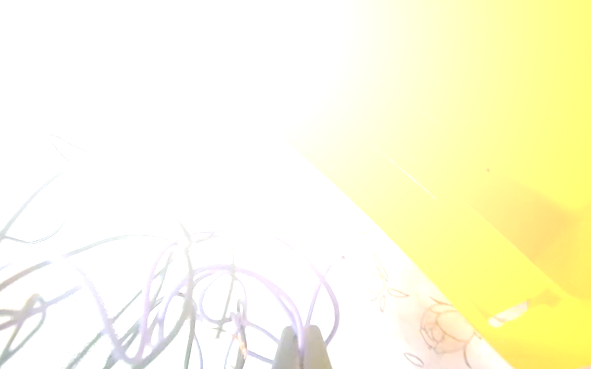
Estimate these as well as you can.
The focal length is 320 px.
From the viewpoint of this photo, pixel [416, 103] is 14.1 cm away.
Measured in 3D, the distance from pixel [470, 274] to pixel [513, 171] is 5.6 cm.
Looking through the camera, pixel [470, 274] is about 9.2 cm away.
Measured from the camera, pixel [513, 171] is 12.4 cm away.
